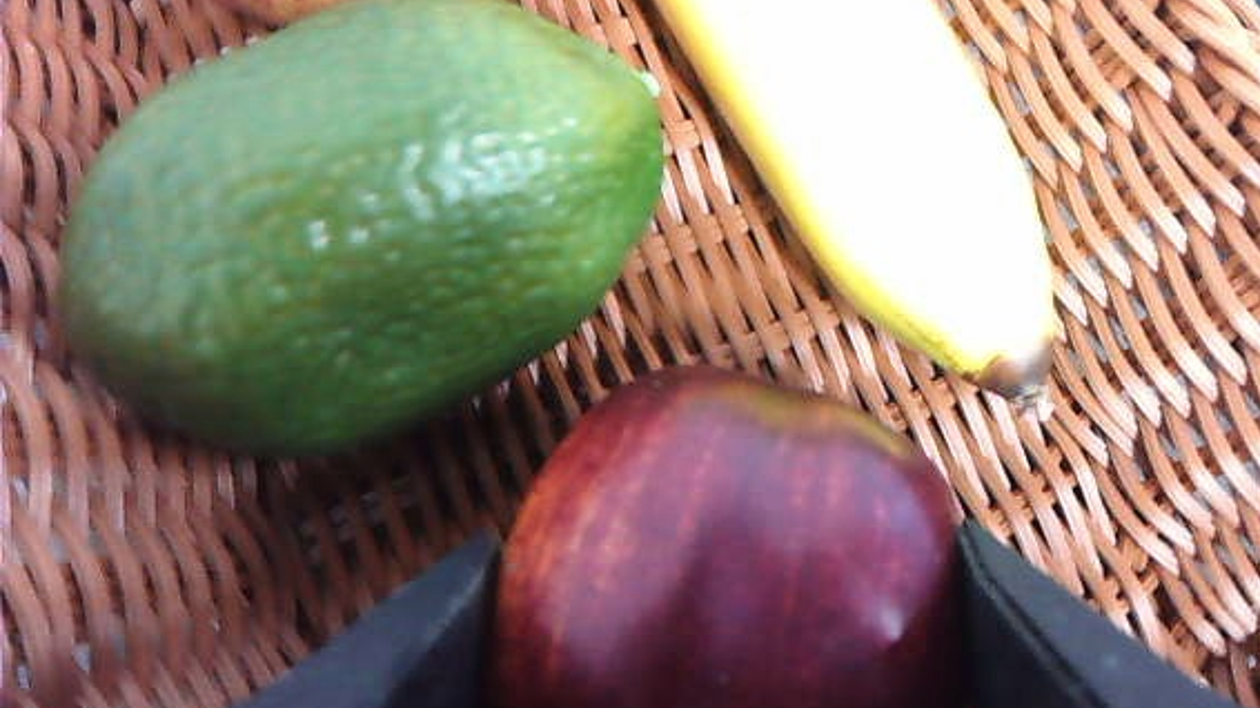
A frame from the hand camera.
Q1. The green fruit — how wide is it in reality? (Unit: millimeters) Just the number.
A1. 55

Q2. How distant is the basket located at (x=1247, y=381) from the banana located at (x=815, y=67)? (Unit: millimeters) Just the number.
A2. 82

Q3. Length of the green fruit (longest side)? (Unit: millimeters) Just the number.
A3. 83

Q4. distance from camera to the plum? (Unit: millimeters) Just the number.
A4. 96

